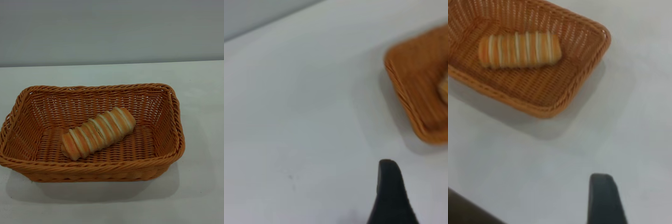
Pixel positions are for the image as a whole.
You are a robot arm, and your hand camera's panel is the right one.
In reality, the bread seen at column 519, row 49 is 6.0 cm wide.
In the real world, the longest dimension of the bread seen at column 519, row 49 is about 14.2 cm.
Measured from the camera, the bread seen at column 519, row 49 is 60.0 cm away.
